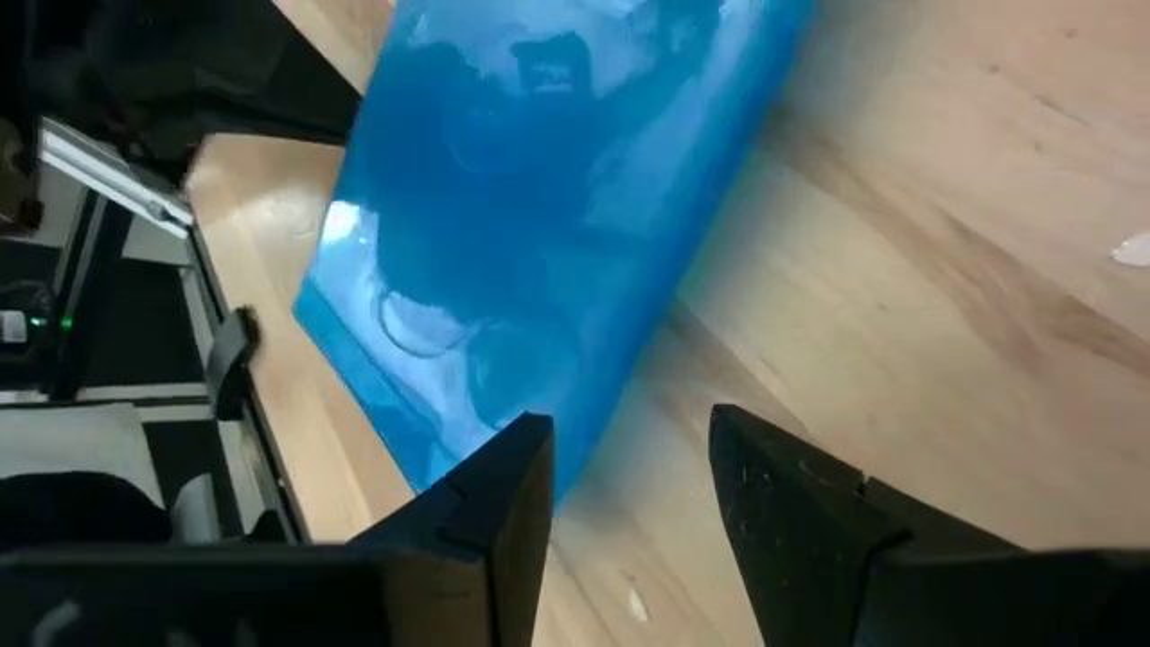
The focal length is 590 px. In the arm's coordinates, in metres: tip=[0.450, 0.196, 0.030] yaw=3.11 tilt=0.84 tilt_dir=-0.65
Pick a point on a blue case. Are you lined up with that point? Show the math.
Blue case: at (561, 117)
Where the gripper would land, going straight down: (714, 419)
Gap right in the image ≈ -0.024 m
Gap up in the image ≈ 0.070 m
Image right, in the arm's axes = (cos(yaw), sin(yaw)) = (cos(3.11), sin(3.11)) = (-1.000, 0.032)
Image up, in the arm's axes = (-sin(yaw), cos(yaw)) = (-0.032, -1.000)
Move = gap right × image right + gap up × image up = -0.024 × (-1.000, 0.032) + 0.070 × (-0.032, -1.000) = (0.022, -0.071) m
Target = tip + move = (0.450, 0.196) + (0.022, -0.071) = (0.472, 0.125) m
Distance to move = √(0.022² + (-0.071)²) = 0.074 m
Lined up (within 0.02 m)? 0.074 ≥ 0.02, so no
